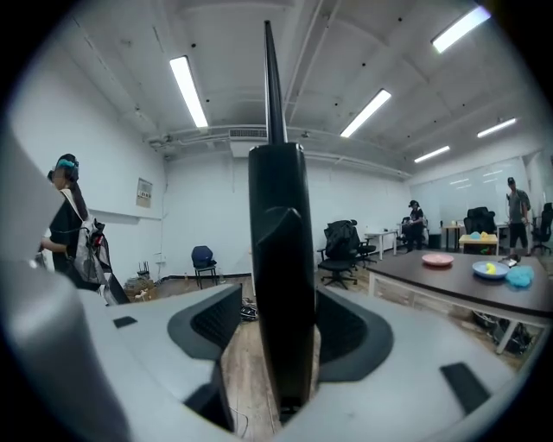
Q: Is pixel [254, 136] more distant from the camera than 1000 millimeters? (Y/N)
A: Y
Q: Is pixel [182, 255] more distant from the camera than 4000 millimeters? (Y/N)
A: N
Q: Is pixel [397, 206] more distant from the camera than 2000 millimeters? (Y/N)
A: Y
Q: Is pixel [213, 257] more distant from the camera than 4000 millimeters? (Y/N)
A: N
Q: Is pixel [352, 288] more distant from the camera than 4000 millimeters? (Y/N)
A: N
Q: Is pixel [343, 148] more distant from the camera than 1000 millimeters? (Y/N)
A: Y
